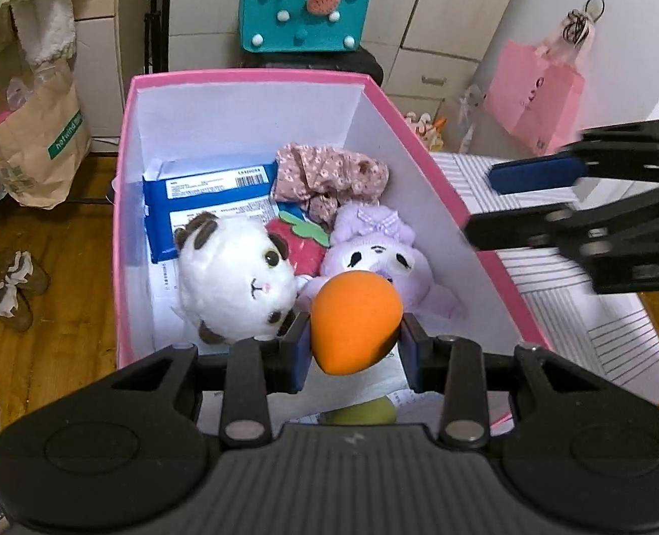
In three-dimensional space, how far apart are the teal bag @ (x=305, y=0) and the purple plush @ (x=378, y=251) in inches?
28.0
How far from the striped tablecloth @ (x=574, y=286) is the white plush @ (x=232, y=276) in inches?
15.0
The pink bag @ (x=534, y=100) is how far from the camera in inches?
34.2
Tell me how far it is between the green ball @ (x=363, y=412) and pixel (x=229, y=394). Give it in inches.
6.3
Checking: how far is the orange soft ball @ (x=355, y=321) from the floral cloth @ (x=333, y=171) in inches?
7.1
